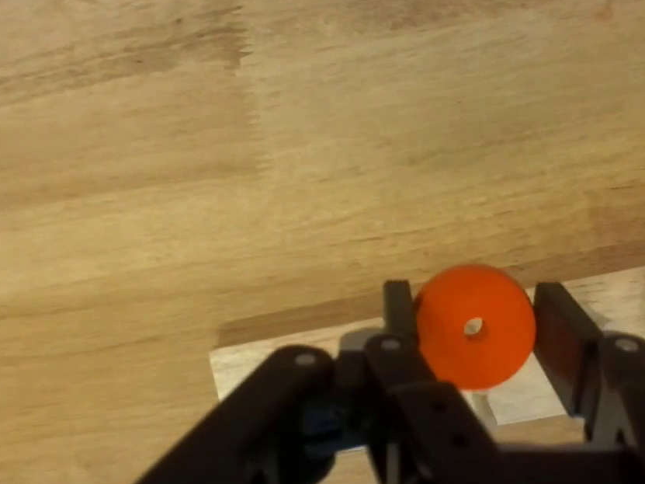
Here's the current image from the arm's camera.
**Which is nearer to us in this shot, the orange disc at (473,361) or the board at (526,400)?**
The orange disc is the nearer one.

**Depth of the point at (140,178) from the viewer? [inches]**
Close to 10.1 inches.

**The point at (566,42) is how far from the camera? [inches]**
I'd estimate 8.9 inches.

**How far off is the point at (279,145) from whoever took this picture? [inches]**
The camera is 9.7 inches from the point at (279,145).

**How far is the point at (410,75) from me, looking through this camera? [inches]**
That's 9.3 inches.

